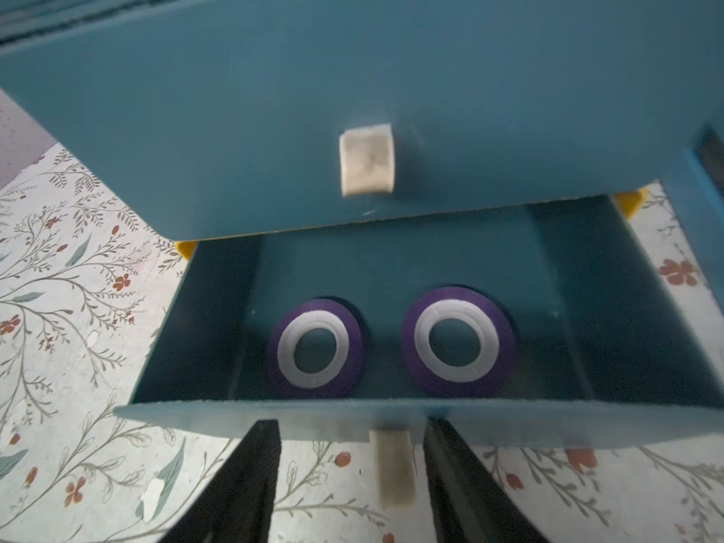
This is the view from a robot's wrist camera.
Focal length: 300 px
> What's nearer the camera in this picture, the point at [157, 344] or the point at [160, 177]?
point at [160, 177]
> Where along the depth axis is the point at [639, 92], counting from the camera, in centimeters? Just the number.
7.9
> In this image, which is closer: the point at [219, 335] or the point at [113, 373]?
point at [219, 335]
